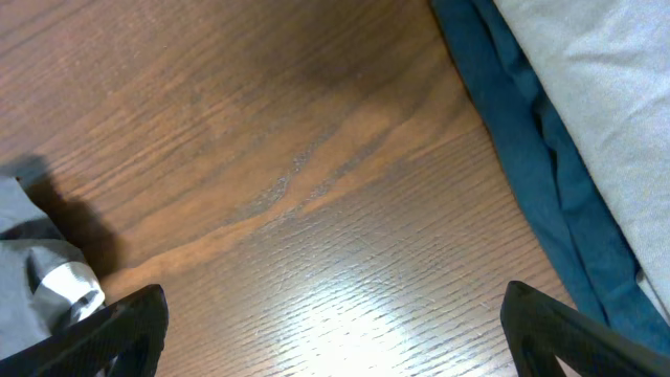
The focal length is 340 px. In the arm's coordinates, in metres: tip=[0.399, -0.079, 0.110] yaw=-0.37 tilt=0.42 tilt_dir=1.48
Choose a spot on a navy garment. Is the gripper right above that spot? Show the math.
Navy garment: pixel (568, 216)
Spot straight below the gripper: (356, 238)
Gap right in the picture ~ 0.121 m
Gap up in the picture ~ 0.017 m
Picture right, in the arm's axes = (cos(yaw), sin(yaw)) = (cos(-0.37), sin(-0.37)) = (0.932, -0.362)
Picture up, in the arm's axes = (-sin(yaw), cos(yaw)) = (0.362, 0.932)
Move = gap right * picture right + gap up * picture up = 0.121 * (0.932, -0.362) + 0.017 * (0.362, 0.932) = (0.119, -0.028) m
Goal = tip + move = (0.399, -0.079) + (0.119, -0.028) = (0.518, -0.107) m
Distance to move = sqrt(0.119**2 + (-0.028)**2) = 0.122 m
Lined up (within 0.02 m)? 0.122 >= 0.02, so no
